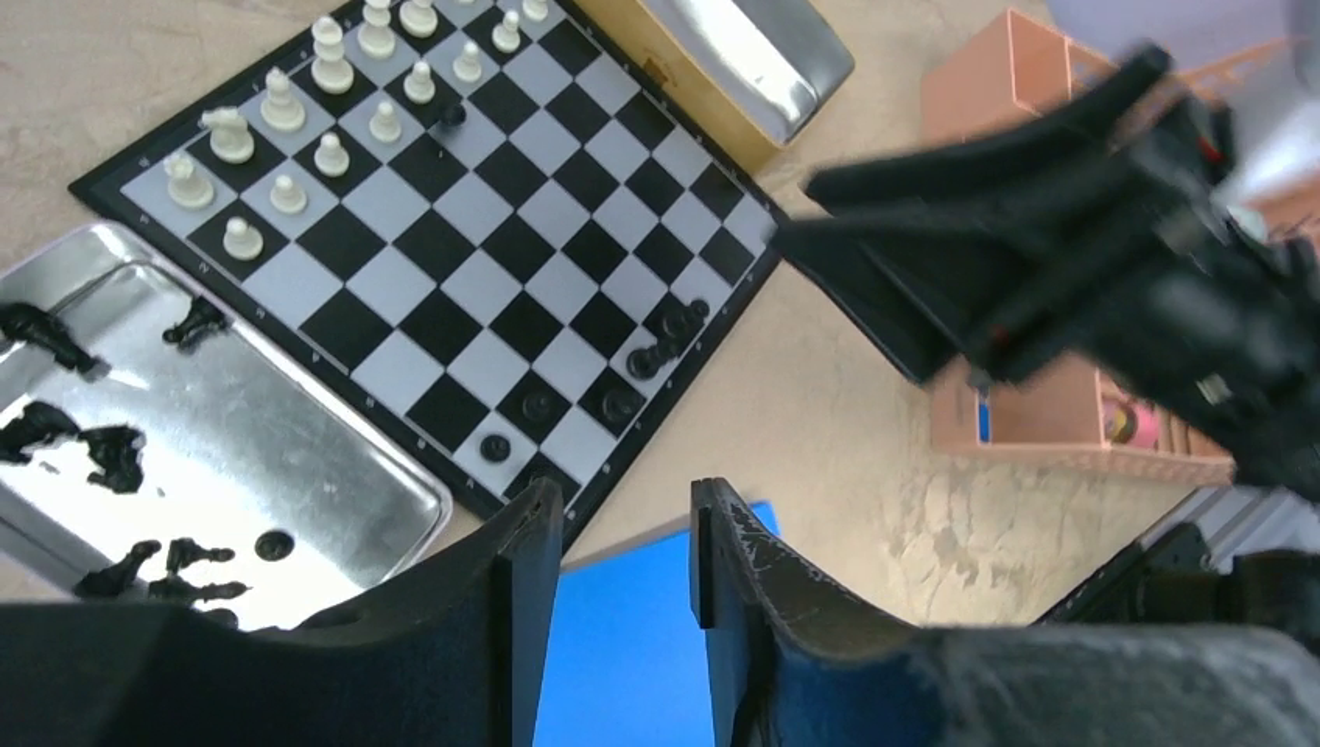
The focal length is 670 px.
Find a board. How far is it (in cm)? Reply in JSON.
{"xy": [469, 279], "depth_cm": 35.9}
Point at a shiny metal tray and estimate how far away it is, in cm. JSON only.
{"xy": [263, 458], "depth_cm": 31.5}
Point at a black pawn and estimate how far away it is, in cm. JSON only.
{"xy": [497, 447], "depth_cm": 34.5}
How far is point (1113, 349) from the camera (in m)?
0.207
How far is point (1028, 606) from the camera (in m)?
0.500
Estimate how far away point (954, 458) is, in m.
0.499
